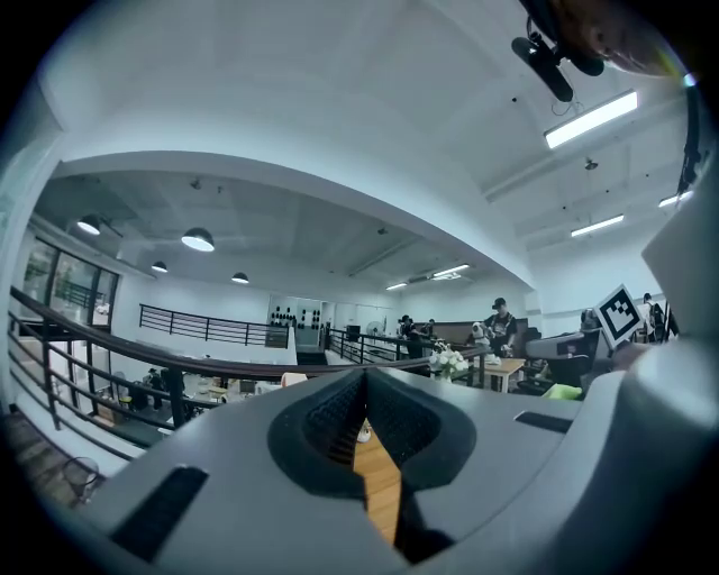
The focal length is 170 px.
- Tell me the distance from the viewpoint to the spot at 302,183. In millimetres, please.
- Around 1003 millimetres.
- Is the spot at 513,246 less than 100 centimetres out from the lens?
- no
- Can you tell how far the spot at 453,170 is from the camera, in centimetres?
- Somewhere near 196.1 centimetres.
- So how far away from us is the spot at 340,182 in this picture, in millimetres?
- Somewhere near 1025 millimetres.
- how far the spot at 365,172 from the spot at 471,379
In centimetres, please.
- 232.0 centimetres or so.
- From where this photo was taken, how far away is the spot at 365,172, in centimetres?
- I'd estimate 115.2 centimetres.
